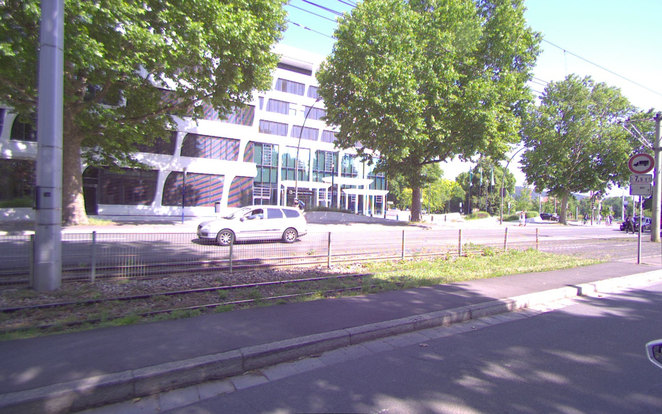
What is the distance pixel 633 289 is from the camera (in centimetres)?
703

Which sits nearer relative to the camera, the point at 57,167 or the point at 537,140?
the point at 57,167

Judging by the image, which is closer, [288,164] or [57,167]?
[57,167]

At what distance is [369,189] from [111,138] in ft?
146

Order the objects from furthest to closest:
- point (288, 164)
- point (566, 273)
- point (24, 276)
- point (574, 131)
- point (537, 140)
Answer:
1. point (288, 164)
2. point (537, 140)
3. point (574, 131)
4. point (566, 273)
5. point (24, 276)

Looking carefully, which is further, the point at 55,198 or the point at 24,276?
the point at 24,276

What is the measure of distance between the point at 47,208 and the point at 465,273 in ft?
26.6

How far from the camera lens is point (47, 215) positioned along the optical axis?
5.67 meters

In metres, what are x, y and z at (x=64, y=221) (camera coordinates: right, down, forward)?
(-13.87, 0.58, 17.50)

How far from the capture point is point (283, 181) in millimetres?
52597

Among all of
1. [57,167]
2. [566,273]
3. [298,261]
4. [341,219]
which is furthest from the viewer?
[341,219]

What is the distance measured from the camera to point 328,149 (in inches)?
2412

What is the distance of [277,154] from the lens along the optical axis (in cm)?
5597

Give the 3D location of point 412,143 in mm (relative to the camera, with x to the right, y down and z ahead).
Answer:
(6193, -4972, 26618)

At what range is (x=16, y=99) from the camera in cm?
1707

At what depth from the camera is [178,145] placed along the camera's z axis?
102 feet

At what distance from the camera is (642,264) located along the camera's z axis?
9.39m

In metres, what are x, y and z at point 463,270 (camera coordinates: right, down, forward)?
(3.09, 1.40, 8.09)

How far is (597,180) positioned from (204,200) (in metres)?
45.8

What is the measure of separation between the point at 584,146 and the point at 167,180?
161ft

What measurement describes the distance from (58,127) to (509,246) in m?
14.9

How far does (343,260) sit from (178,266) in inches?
178

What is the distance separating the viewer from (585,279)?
725cm
